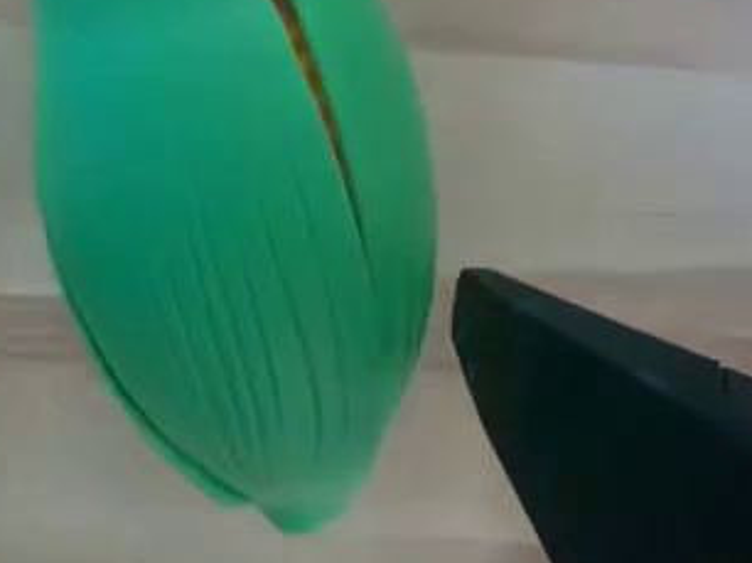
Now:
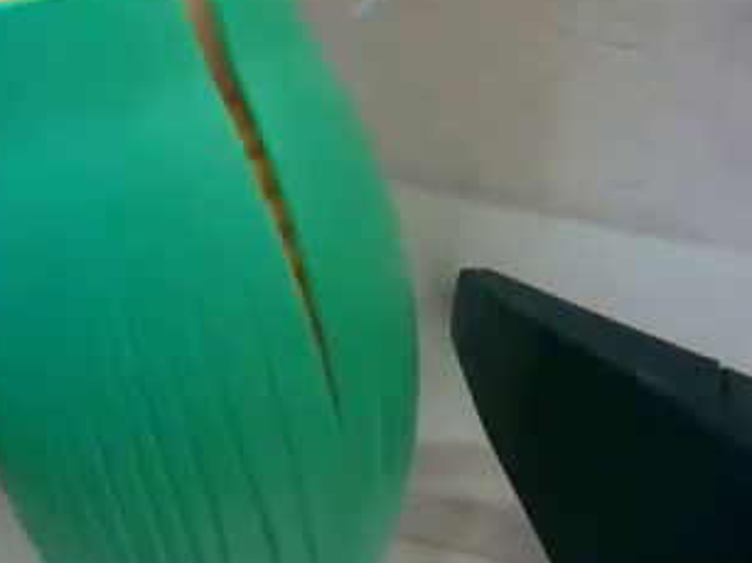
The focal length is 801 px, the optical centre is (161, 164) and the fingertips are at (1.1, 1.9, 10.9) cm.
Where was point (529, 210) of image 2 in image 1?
[523, 54]
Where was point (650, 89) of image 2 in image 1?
out of view
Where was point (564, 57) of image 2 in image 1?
out of view
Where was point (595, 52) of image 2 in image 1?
out of view
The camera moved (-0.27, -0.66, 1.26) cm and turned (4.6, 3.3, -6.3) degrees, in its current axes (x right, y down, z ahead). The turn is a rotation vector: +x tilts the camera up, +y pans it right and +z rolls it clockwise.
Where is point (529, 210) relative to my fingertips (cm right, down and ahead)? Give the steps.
Same point in image 1: (523, 54)
Lens distortion: small
Corrected for the turn = (523, 54) rotated by (-4.6, -3.3, 6.3) degrees = (473, 157)
Parallax in x = 473 - 529 = -56 px
Pixels from centre = 473 - 161 = 312 px
Depth = (focal length · move right - pixels from centre · move ahead) / parallax = (801 · (-0.27) - 312 · 1.26) / (-56) = (-216.27 - 393.12) / (-56) = -609.39 / (-56) = 10.9 cm
Right of the camera = (x - centre x) · depth / focal length = (529 - 161) · 10.9 / 801 = 5.0 cm
Down from the camera = (y - centre y) · depth / focal length = (210 - 164) · 10.9 / 801 = 0.6 cm
Offset = (right, down, depth) - fingertips = (5.0, 0.6, 10.9) - (1.1, 1.9, 10.9) = (3.9, -1.3, 0.0) cm
Would the fingertips close on that exact spot? maybe
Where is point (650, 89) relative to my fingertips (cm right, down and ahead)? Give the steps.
Same point in image 1: out of view, so can't triangulate
Depth by eye ≈ 10.6 cm
Right of the camera = (x - centre x) · depth / focal length = (650 - 161) · 10.6 / 801 = 6.5 cm
Down from the camera = (y - centre y) · depth / focal length = (89 - 164) · 10.6 / 801 = -1.0 cm
Offset = (right, down, depth) - fingertips = (6.5, -1.0, 10.6) - (1.1, 1.9, 10.9) = (5.4, -2.9, -0.3) cm
Would the fingertips close on that exact spot? no
